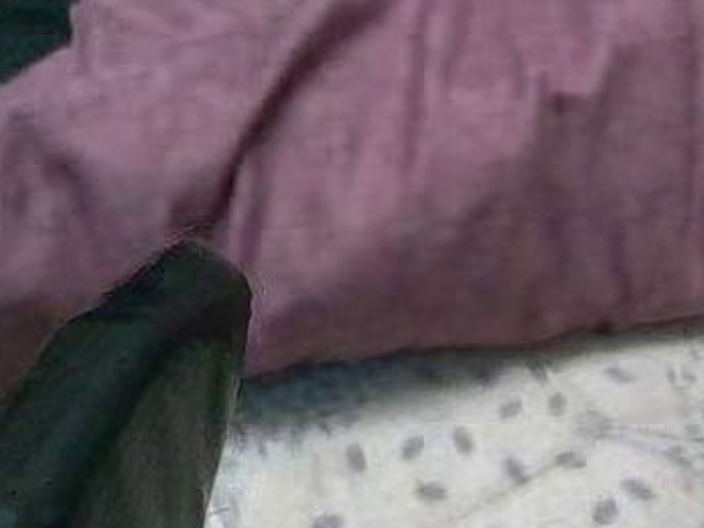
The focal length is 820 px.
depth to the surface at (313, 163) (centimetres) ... 21.0
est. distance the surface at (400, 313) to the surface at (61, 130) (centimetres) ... 9.1
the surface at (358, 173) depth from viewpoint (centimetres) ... 20.8
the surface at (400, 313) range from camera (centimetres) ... 21.4
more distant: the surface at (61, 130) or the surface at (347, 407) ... surface at (347, 407)
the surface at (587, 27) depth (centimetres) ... 22.9
